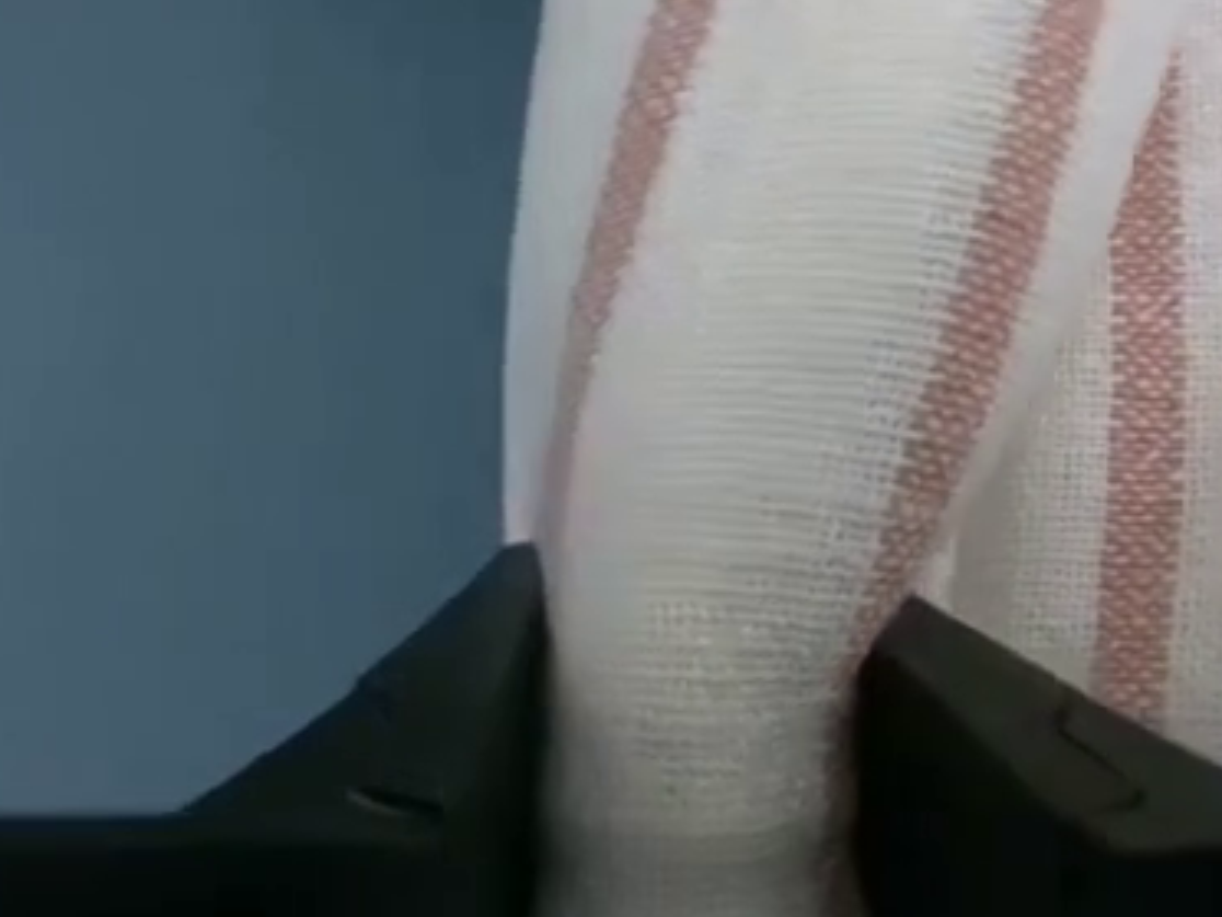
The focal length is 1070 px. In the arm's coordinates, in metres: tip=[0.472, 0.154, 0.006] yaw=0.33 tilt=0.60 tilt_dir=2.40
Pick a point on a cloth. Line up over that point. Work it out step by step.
Cloth: at (698, 619)
Going straight down, the gripper lands at: (689, 589)
Gap right in the picture ≈ 0.007 m
Gap up in the picture ≈ -0.002 m
Picture right, in the arm's axes = (cos(yaw), sin(yaw)) = (cos(0.33), sin(0.33)) = (0.946, 0.324)
Picture up, in the arm's axes = (-sin(yaw), cos(yaw)) = (-0.324, 0.946)
Move = gap right * picture right + gap up * picture up = 0.007 * (0.946, 0.324) + (-0.002) * (-0.324, 0.946) = (0.007, 0.000) m
New position = tip + move = (0.472, 0.154) + (0.007, 0.000) = (0.479, 0.154) m
Length of the move = sqrt(0.007^2 + 0.000^2) = 0.007 m
Lined up before the move (within 0.02 m)? 0.007 < 0.02, so yes
